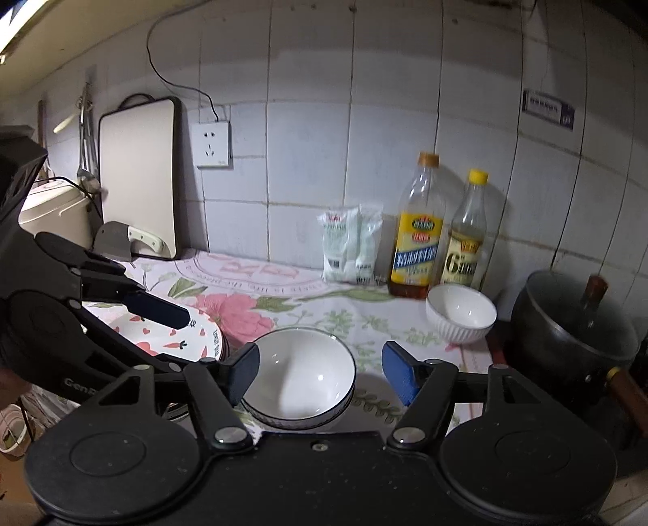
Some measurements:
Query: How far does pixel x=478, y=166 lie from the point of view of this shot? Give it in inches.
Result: 17.7 in
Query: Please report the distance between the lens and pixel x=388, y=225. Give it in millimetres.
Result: 544 mm
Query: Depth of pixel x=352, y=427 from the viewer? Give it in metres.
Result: 0.311 m
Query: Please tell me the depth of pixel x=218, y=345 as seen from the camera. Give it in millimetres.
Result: 350 mm
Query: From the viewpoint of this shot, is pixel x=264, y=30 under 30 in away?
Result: Yep
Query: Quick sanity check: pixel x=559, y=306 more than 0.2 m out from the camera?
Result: Yep
